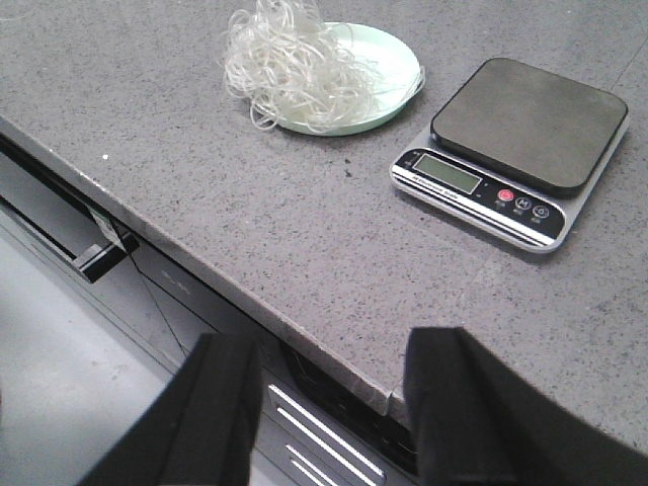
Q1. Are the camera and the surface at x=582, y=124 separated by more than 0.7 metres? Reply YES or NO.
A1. NO

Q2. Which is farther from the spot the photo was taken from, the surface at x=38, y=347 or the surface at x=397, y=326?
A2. The surface at x=38, y=347

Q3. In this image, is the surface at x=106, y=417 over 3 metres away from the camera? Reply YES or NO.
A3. NO

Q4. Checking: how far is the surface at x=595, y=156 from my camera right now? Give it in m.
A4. 0.41 metres

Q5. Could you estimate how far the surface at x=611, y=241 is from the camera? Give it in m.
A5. 0.40 metres

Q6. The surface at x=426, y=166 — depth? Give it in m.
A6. 0.42 metres

